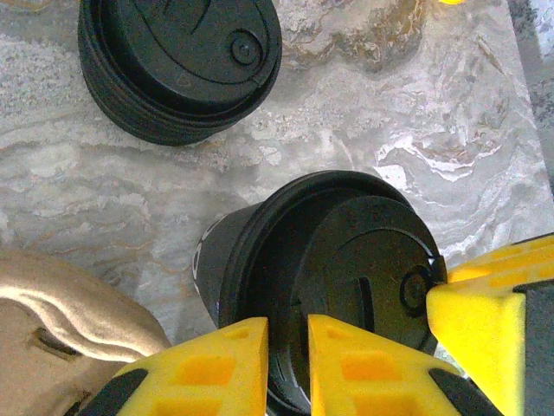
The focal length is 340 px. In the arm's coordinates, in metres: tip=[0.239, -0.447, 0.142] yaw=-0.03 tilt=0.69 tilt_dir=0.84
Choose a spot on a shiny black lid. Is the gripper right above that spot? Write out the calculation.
Shiny black lid: at (363, 269)
Spot straight below the gripper: (286, 336)
Gap right in the picture: about 0.027 m
Gap up in the picture: about 0.017 m
Picture right, in the arm's axes = (cos(yaw), sin(yaw)) = (cos(-0.03), sin(-0.03)) = (1.000, -0.030)
Picture up, in the arm's axes = (-sin(yaw), cos(yaw)) = (0.030, 1.000)
Move = gap right * picture right + gap up * picture up = 0.027 * (1.000, -0.030) + 0.017 * (0.030, 1.000) = (0.028, 0.016) m
New position = tip + move = (0.239, -0.447) + (0.028, 0.016) = (0.267, -0.431) m
Length of the move = sqrt(0.028^2 + 0.016^2) = 0.032 m
Lined up (within 0.02 m)? 0.032 >= 0.02, so no
